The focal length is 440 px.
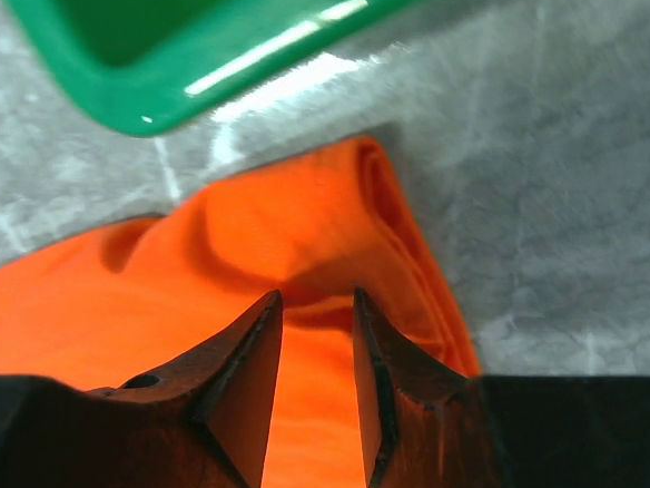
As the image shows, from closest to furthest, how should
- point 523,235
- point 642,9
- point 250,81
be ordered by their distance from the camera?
1. point 250,81
2. point 642,9
3. point 523,235

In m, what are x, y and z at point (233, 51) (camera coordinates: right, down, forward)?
(-0.013, -0.027, 0.061)

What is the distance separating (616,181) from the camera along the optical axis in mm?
106

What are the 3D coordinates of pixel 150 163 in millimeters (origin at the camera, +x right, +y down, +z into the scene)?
(-64, -30, 161)

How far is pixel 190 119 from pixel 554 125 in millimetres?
85

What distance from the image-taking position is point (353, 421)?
0.588 feet

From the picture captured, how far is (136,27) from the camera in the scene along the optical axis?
0.079 metres

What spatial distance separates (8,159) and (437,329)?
0.194 metres

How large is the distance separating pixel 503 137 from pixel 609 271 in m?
0.047

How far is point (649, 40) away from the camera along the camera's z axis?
91 millimetres

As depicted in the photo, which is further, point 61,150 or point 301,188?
point 61,150

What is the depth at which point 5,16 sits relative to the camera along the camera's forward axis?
0.155m

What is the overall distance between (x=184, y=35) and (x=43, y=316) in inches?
7.87

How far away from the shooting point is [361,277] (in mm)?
137

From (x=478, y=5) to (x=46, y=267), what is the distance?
21.2 cm

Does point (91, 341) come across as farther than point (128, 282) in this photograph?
Yes

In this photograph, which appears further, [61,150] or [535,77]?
[61,150]

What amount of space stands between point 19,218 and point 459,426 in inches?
9.23

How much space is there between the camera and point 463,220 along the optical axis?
0.412 feet

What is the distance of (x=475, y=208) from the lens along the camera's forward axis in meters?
0.123

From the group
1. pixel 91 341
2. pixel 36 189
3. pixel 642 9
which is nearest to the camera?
pixel 642 9

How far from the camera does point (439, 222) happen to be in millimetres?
129

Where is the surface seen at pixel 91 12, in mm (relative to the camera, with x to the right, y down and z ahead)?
(-39, -39, 74)
